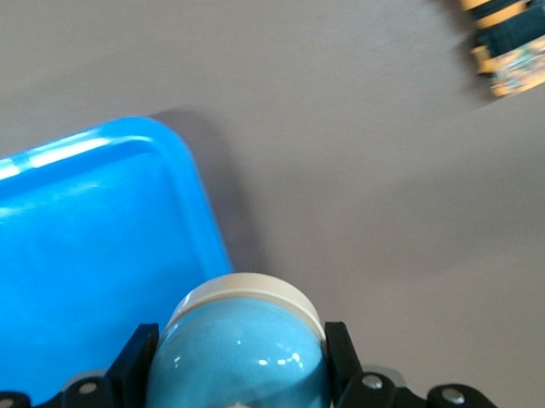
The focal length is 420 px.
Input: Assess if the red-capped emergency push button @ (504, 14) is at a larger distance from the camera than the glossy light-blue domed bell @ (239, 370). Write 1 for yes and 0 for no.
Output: 1
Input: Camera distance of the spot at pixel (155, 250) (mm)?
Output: 291
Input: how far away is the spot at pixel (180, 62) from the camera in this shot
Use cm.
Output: 27
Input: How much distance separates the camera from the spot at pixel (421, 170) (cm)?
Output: 27
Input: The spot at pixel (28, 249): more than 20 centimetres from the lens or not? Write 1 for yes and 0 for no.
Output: 1
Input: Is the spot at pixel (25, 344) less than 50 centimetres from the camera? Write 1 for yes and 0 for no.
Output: 1
